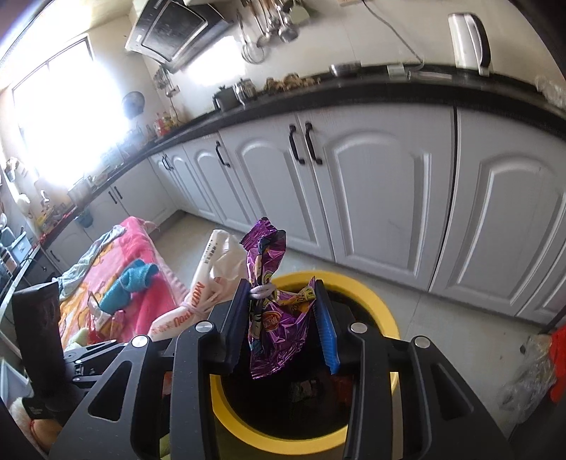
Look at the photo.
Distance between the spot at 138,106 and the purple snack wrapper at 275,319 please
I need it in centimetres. 262.4 cm or so.
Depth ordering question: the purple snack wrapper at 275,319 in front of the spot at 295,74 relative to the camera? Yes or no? yes
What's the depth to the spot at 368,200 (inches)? 22.0 in.
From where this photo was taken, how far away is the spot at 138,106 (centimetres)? The depth is 167.3 cm.
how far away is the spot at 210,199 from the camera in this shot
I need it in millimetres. Its depth is about 1253 mm.
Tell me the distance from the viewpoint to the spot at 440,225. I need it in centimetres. Its depth is about 44.1 cm.
